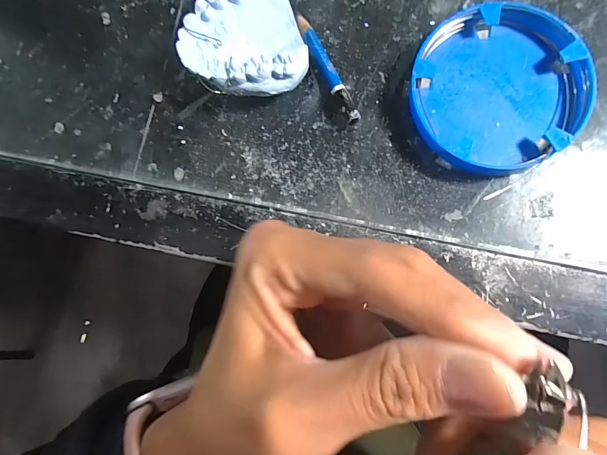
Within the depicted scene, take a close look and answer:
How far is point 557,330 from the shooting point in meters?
0.162

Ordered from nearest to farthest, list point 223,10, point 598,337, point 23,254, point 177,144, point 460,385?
point 460,385 → point 598,337 → point 223,10 → point 177,144 → point 23,254

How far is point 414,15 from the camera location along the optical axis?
0.609 ft

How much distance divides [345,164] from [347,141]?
1.2 cm

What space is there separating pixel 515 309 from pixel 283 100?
15.5 cm

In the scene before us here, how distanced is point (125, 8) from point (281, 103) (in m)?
0.108

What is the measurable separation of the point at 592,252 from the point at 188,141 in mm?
206

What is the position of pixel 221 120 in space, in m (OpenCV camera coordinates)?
(-0.043, -0.057, 0.199)

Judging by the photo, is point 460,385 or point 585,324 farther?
point 585,324

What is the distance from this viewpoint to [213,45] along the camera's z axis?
18.5 cm

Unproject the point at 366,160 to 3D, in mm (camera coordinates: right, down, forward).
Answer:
(33, -35, 186)

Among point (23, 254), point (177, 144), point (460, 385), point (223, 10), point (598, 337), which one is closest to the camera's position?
point (460, 385)

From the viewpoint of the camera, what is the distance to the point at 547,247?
0.166 metres

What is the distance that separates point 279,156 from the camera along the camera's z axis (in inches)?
7.65

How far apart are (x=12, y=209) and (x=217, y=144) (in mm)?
120

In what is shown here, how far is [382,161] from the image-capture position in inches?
7.27

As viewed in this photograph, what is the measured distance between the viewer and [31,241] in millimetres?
1319

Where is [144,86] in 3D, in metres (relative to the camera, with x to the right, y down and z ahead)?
(-0.087, -0.078, 0.210)

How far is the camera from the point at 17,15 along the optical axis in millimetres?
228

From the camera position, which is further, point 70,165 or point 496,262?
point 70,165

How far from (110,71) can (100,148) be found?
0.044 meters

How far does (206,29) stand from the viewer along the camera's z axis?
0.600 ft
